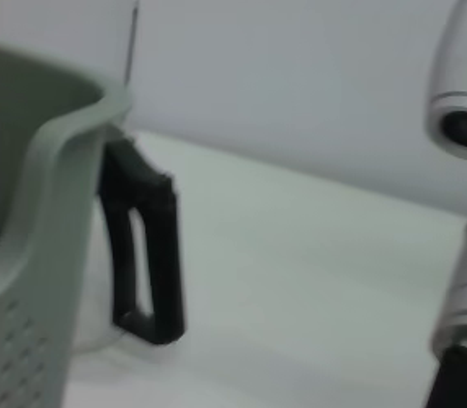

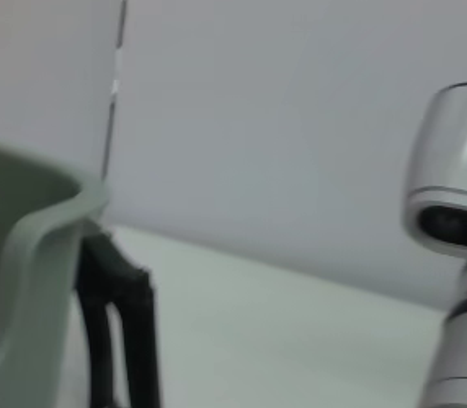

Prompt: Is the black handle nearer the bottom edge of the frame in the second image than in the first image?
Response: yes

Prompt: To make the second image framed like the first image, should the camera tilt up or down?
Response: down

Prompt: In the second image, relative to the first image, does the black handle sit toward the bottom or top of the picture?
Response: bottom

